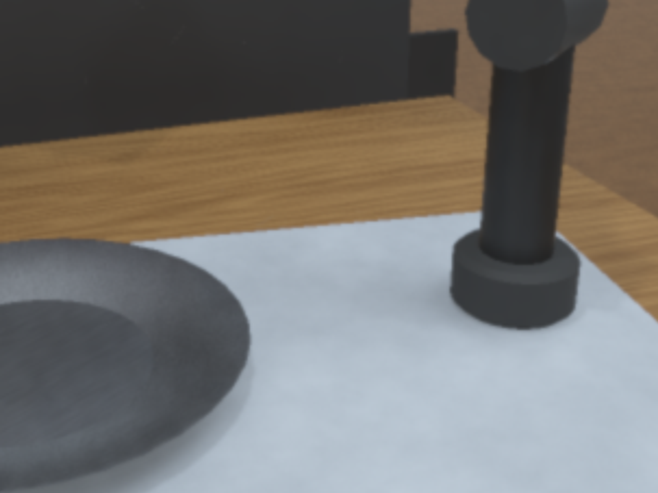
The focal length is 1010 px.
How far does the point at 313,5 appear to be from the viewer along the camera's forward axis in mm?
1018

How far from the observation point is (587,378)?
54.8 cm

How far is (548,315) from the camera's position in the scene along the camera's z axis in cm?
58.5

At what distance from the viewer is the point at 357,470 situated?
47.4 centimetres

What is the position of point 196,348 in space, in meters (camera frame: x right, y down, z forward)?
(-0.071, 0.054, 0.539)

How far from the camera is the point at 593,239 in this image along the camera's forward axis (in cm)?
70.5

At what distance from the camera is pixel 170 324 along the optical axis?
0.566 meters

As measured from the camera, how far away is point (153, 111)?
1.000 meters

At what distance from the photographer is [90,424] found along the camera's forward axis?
48.9cm

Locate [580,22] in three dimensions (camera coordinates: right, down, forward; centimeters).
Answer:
(12.8, -11.5, 52.2)

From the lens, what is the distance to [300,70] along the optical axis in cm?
104.3

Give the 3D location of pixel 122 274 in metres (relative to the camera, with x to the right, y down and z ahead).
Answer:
(-0.125, 0.017, 0.609)
